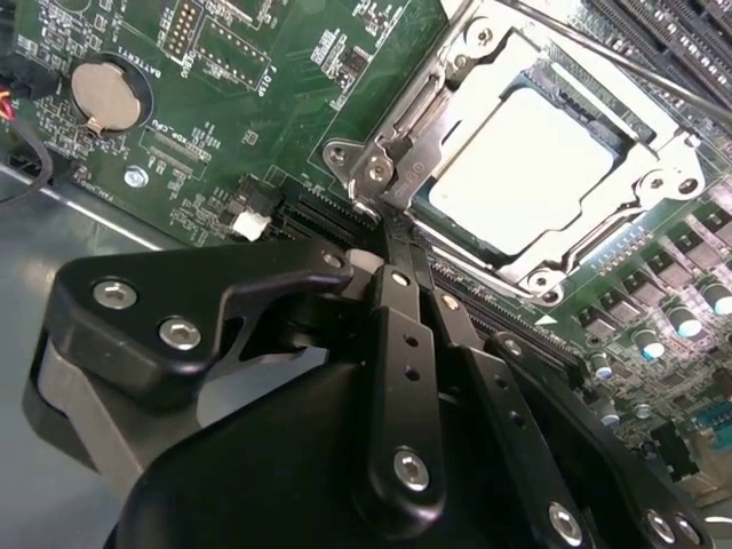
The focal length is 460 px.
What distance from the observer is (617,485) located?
0.270 ft

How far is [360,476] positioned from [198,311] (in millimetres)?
37

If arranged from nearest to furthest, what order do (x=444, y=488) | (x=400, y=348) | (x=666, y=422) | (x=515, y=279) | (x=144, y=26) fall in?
(x=444, y=488), (x=400, y=348), (x=144, y=26), (x=515, y=279), (x=666, y=422)

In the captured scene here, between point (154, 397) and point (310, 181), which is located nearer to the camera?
point (154, 397)

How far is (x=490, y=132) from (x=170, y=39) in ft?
0.31

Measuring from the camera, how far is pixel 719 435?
7.76 inches

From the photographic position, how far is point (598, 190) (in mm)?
136

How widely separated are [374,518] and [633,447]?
0.21 metres

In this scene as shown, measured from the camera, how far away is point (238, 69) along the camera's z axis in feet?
0.43

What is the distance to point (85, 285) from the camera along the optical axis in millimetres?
69

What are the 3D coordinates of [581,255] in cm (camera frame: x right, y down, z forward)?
(7.3, -0.6, 15.2)

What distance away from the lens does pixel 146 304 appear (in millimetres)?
72

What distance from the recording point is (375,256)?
13.3 centimetres

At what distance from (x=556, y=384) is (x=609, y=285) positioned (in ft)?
0.24

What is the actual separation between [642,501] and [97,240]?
0.539 ft

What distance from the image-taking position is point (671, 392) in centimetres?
19.5

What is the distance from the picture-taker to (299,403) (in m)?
0.07

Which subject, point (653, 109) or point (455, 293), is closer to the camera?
point (653, 109)

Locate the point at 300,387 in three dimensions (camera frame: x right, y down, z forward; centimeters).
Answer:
(-1.1, 2.0, 7.7)

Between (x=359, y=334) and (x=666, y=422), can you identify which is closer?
(x=359, y=334)

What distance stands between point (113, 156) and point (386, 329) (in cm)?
11.6

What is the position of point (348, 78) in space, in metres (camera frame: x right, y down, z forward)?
(-0.004, -0.055, 0.129)

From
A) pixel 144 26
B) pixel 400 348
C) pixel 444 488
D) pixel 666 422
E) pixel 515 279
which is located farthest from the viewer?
pixel 666 422
